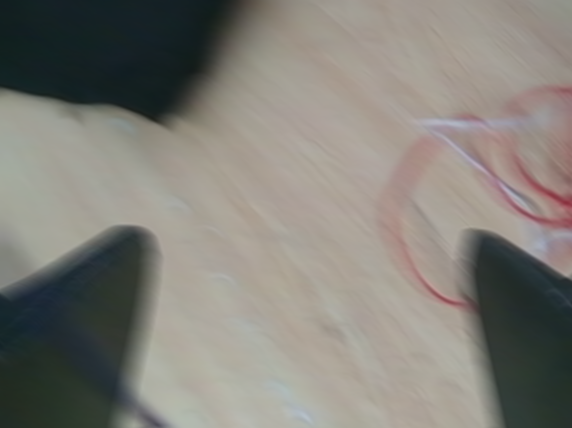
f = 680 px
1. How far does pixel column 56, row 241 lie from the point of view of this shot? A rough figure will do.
0.41m, roughly.
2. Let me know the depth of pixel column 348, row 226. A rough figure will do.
0.35m.
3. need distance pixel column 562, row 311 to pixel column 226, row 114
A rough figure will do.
approx 0.31m
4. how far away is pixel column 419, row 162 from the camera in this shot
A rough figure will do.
Around 0.34m.
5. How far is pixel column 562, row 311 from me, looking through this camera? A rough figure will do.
About 0.09m.
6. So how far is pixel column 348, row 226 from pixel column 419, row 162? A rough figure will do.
0.05m
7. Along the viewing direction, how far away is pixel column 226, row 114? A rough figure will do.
0.39m or so.
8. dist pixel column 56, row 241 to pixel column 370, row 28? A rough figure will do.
About 0.22m, straight-line.
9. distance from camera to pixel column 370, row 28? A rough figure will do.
The depth is 0.37m.
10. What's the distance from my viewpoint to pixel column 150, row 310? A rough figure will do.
0.37m.
